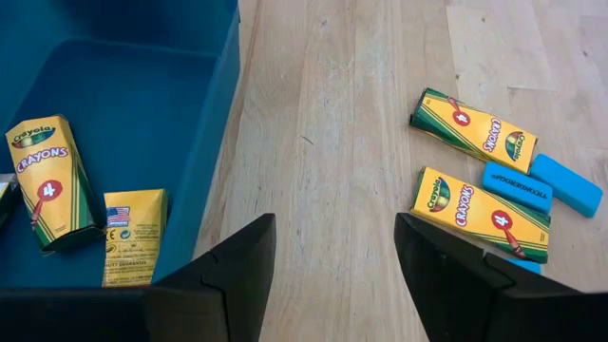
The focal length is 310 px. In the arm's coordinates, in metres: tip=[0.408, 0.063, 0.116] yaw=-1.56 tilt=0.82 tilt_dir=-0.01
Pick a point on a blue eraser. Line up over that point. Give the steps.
Blue eraser: at (577, 191)
Going straight down, the gripper lands at: (317, 272)
Gap right in the picture ≈ 0.198 m
Gap up in the picture ≈ 0.059 m
Picture right, in the arm's axes = (cos(yaw), sin(yaw)) = (cos(-1.56), sin(-1.56)) = (0.011, -1.000)
Picture up, in the arm's axes = (-sin(yaw), cos(yaw)) = (1.000, 0.011)
Move = gap right × picture right + gap up × picture up = 0.198 × (0.011, -1.000) + 0.059 × (1.000, 0.011) = (0.061, -0.197) m
New position = tip + move = (0.408, 0.063) + (0.061, -0.197) = (0.469, -0.134) m
Distance to move = √(0.061² + (-0.197)²) = 0.206 m
Lined up before the move (within 0.02 m)? 0.206 ≥ 0.02, so no
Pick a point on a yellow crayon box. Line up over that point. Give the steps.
Yellow crayon box: at (452, 203)
Going straight down, the gripper lands at: (317, 272)
Gap right in the picture ≈ 0.098 m
Gap up in the picture ≈ 0.047 m
Picture right, in the arm's axes = (cos(yaw), sin(yaw)) = (cos(-1.56), sin(-1.56)) = (0.011, -1.000)
Picture up, in the arm's axes = (-sin(yaw), cos(yaw)) = (1.000, 0.011)
Move = gap right × picture right + gap up × picture up = 0.098 × (0.011, -1.000) + 0.047 × (1.000, 0.011) = (0.048, -0.097) m
New position = tip + move = (0.408, 0.063) + (0.048, -0.097) = (0.456, -0.034) m
Distance to move = √(0.048² + (-0.097)²) = 0.108 m
Lined up before the move (within 0.02 m)? 0.108 ≥ 0.02, so no
